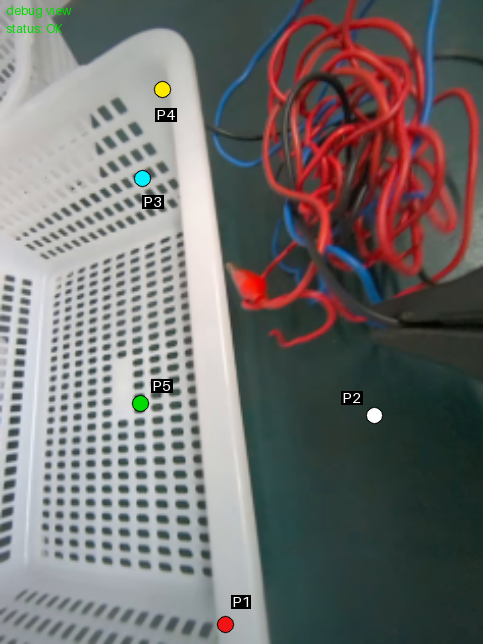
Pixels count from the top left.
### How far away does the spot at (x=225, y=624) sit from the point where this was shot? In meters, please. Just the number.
0.07

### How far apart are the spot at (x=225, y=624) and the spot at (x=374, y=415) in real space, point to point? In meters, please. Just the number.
0.12

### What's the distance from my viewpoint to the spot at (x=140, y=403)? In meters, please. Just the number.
0.21

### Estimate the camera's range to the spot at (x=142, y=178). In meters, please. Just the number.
0.21

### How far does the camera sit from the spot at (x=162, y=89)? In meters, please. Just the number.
0.16

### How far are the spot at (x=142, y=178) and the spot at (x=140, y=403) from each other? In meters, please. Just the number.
0.18

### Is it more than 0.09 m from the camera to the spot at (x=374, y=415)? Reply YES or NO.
YES.

